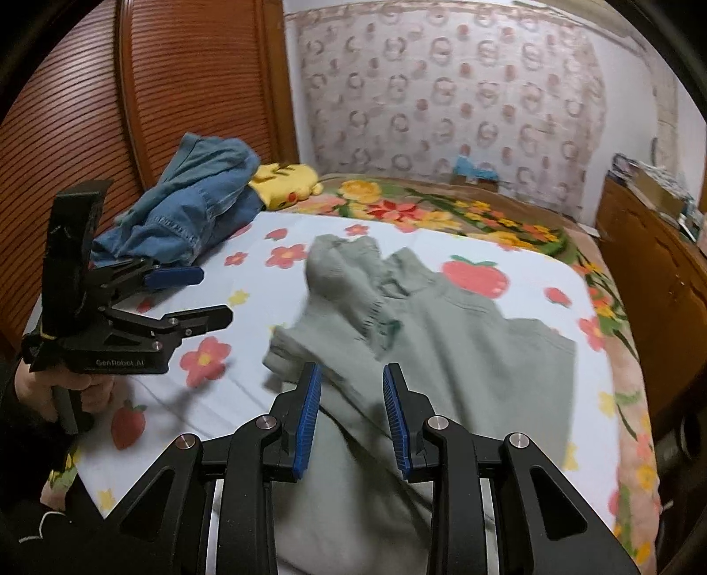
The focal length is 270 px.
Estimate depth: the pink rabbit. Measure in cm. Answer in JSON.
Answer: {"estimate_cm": null}
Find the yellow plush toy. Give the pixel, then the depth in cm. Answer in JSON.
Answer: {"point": [287, 181], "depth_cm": 102.6}
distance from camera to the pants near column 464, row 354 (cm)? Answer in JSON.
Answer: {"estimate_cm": 19.5}
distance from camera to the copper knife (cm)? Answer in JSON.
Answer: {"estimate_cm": null}
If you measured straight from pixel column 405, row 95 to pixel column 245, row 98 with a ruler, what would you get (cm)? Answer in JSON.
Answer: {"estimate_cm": 116.5}
